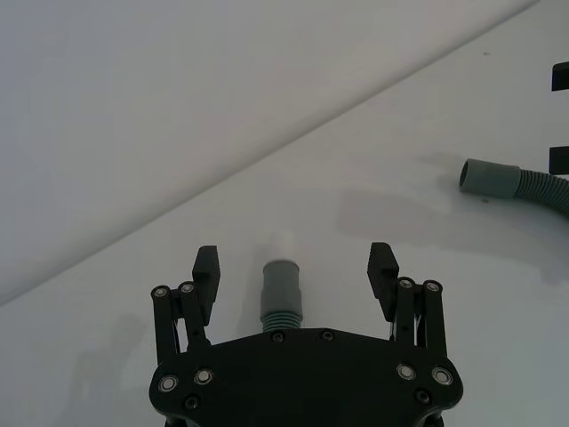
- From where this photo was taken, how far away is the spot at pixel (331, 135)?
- 38.5 centimeters
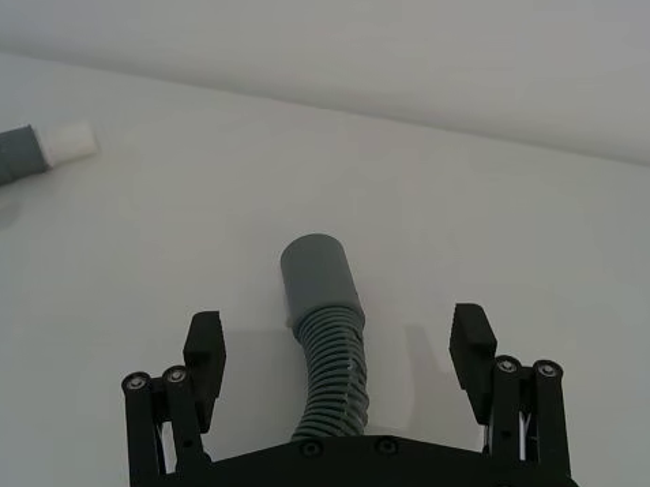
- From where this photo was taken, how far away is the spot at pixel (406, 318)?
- 24.1 centimeters
